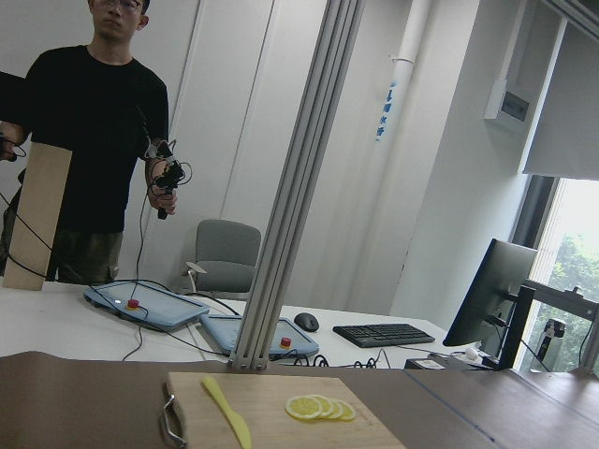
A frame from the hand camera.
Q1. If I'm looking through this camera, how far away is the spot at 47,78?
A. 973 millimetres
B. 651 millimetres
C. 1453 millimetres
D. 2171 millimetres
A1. C.

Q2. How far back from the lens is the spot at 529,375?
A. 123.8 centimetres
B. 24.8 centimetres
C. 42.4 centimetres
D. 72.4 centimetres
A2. A.

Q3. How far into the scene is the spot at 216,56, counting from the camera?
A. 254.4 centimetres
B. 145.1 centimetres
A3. A.

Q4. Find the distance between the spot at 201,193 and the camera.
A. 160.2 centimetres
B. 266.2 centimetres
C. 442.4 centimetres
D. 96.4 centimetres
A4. B.

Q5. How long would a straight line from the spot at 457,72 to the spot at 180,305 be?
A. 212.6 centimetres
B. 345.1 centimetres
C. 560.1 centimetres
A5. A.

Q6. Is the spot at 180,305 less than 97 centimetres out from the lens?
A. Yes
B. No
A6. B.

